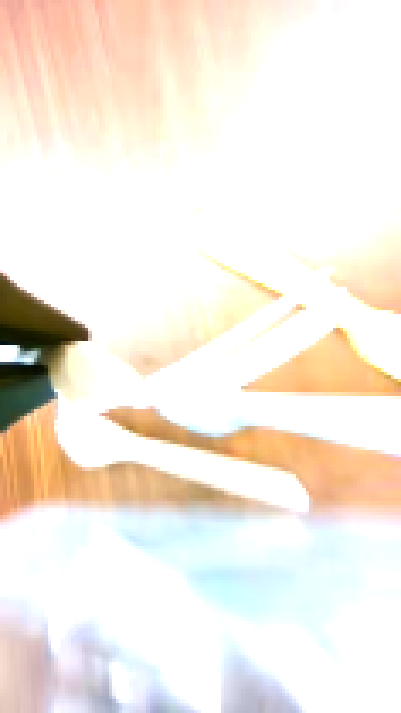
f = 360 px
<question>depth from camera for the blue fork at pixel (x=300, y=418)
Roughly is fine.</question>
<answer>I'd say 180 millimeters.</answer>
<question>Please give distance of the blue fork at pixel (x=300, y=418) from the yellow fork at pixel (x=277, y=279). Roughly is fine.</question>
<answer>69 millimeters</answer>
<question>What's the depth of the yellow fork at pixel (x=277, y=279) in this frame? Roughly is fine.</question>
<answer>Its depth is about 175 millimeters.</answer>
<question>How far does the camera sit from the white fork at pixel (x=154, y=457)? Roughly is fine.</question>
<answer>It's 216 millimeters away.</answer>
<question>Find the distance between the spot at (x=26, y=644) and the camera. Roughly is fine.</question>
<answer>262 millimeters or so.</answer>
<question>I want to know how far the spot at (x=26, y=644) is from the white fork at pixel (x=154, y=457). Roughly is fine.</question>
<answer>Just about 187 millimeters.</answer>
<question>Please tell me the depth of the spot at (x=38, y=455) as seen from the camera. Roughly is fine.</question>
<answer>Approximately 255 millimeters.</answer>
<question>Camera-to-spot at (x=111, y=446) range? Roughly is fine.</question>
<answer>About 227 millimeters from the camera.</answer>
